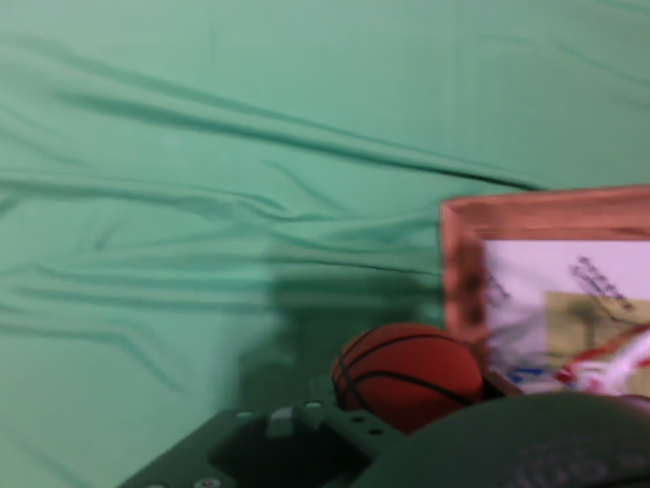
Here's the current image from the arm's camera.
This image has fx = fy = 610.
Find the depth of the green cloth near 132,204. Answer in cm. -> Measured from the camera, the green cloth near 132,204 is 40.4 centimeters away.
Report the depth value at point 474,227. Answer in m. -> From the lens, point 474,227 is about 0.407 meters away.
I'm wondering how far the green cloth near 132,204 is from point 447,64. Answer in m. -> The Euclidean distance from point 447,64 to the green cloth near 132,204 measures 0.239 meters.
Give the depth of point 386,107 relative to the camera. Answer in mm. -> The distance from the camera to point 386,107 is 431 millimeters.
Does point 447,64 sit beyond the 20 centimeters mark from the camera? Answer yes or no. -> Yes
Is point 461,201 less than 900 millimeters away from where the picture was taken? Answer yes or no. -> Yes
